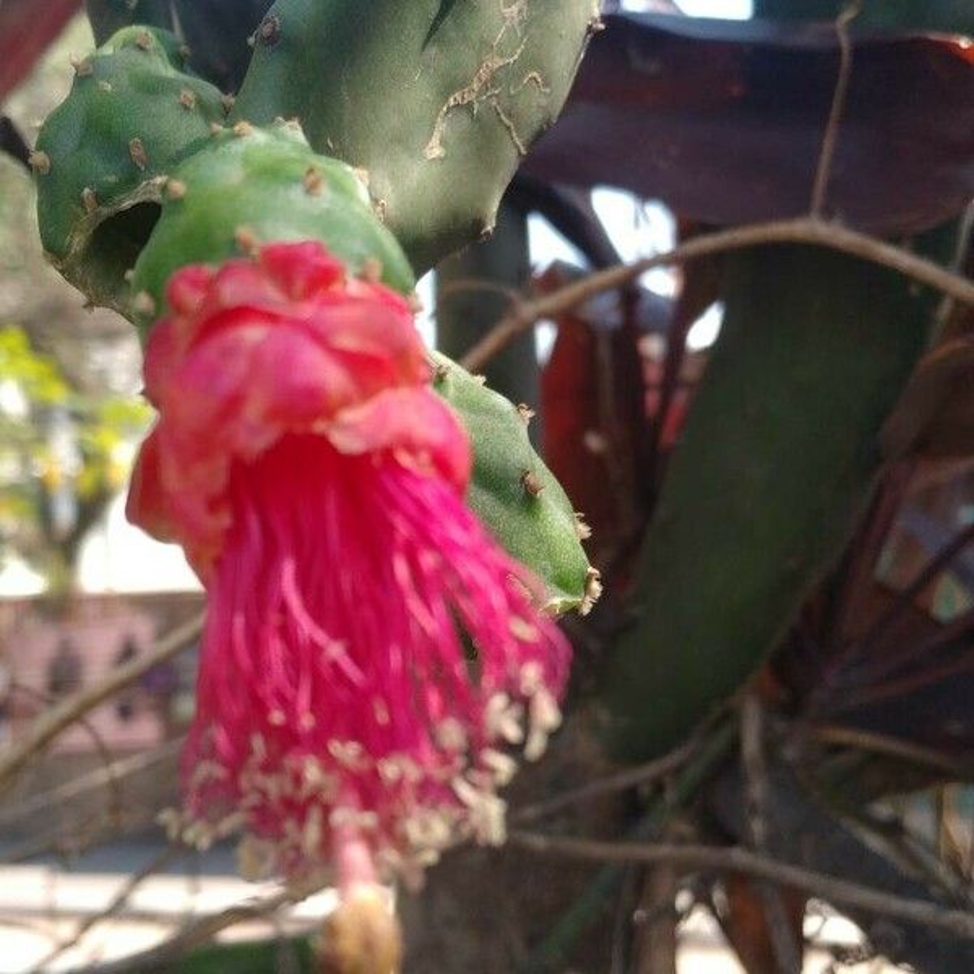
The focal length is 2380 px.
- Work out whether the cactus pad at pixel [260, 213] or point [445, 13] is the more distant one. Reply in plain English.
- Point [445, 13] is the more distant one.
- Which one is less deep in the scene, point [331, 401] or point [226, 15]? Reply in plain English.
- That would be point [331, 401].
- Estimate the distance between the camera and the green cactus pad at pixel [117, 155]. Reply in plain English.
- The depth is 0.240 meters.
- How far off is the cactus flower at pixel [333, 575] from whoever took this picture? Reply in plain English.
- Its depth is about 0.222 meters.
